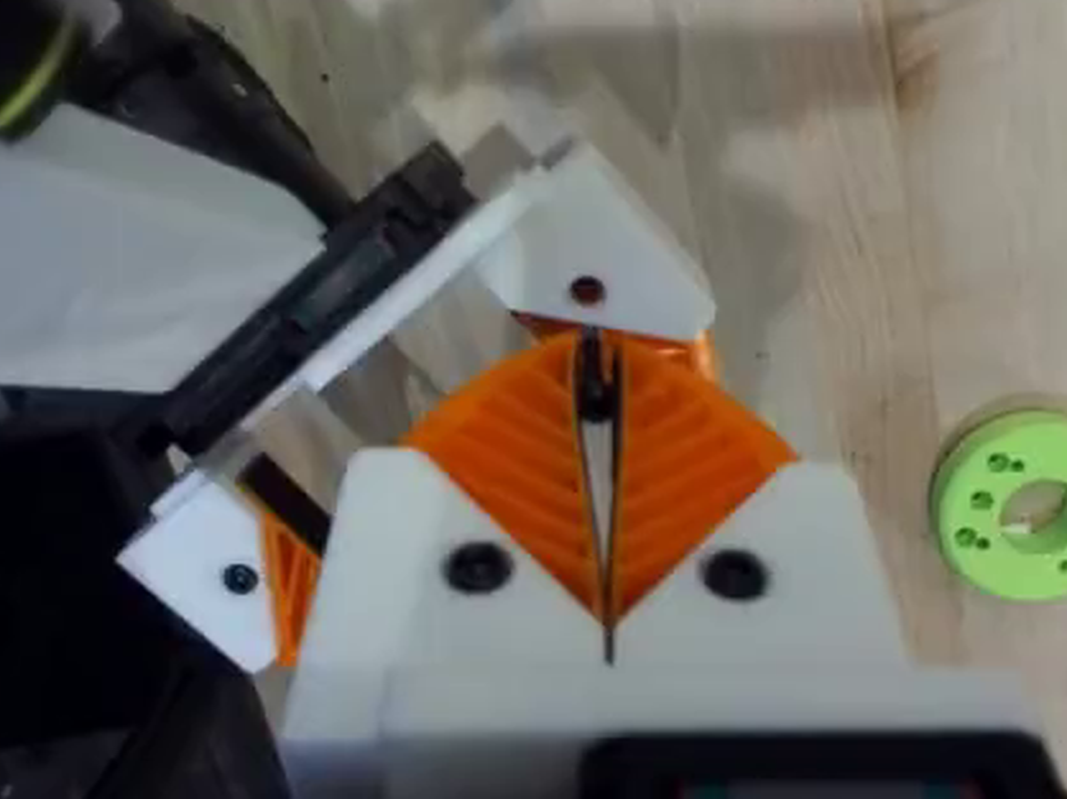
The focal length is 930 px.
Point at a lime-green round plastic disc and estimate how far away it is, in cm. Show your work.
Location: (1035, 455)
Edges: (1037, 412), (1037, 598)
Size in pixels = 598 - 412 = 186 px
Actual size: about 8.8 cm
Depth = focal length * actual size / size in pixels = 930 * 8.8 / 186 = 44.0 cm
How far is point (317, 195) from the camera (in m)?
0.234
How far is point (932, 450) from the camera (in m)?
0.433
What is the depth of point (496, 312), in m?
0.420
